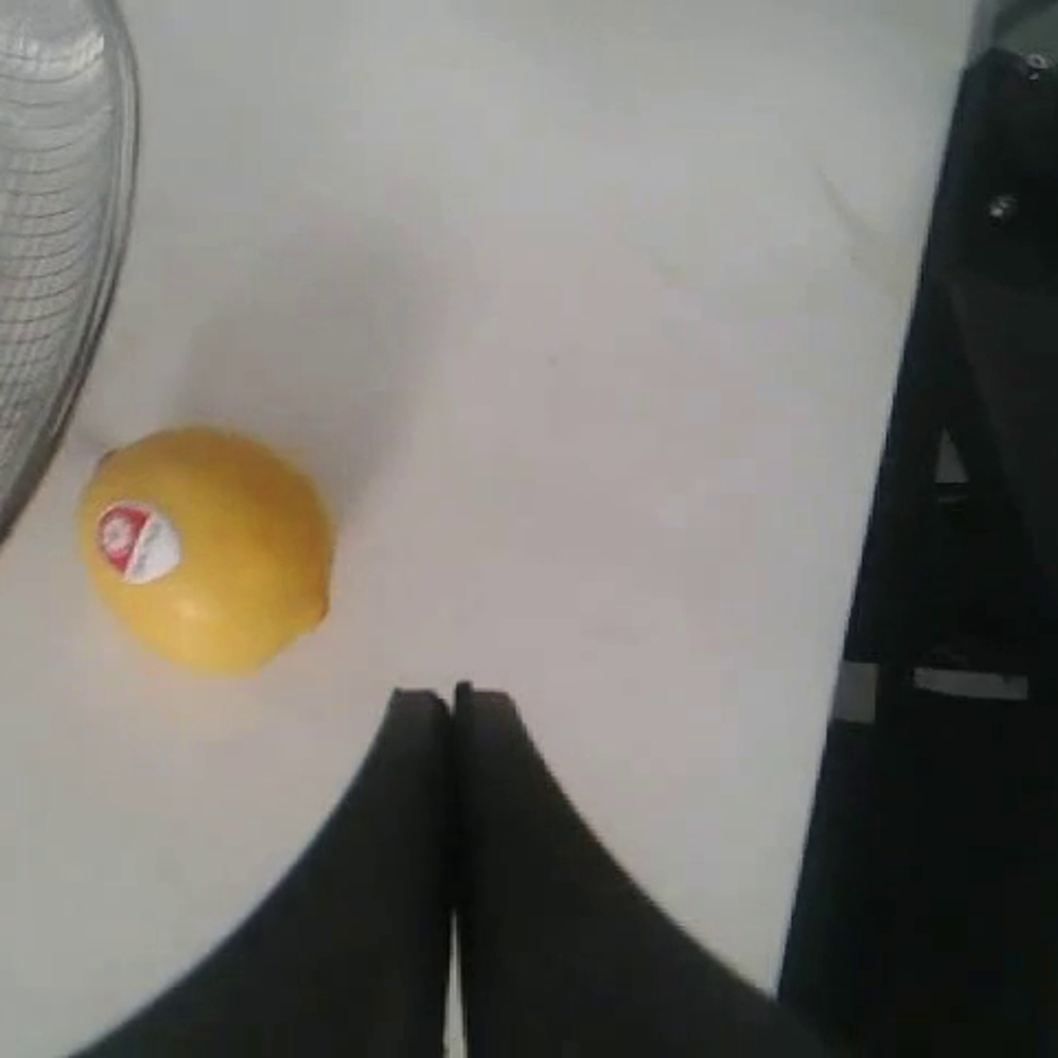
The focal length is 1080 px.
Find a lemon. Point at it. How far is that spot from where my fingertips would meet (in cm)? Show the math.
Where the fingertips would meet: pixel (450, 770), depth ≈ 12.0 cm
Lemon: pixel (208, 554), depth ≈ 24.4 cm
Forward = object depth - fingertip depth = 24.4 - 12.0 = 12.4 cm
Right of the fingertips ≈ -5.3 cm
Down from the fingertips ≈ -1.5 cm
Distance = √(forward² + right² + down²) = √(12.4² + (-5.3)² + (-1.5)²) = 13.6 cm
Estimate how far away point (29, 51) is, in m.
0.33
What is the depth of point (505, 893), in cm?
7.8
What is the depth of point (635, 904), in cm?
7.7
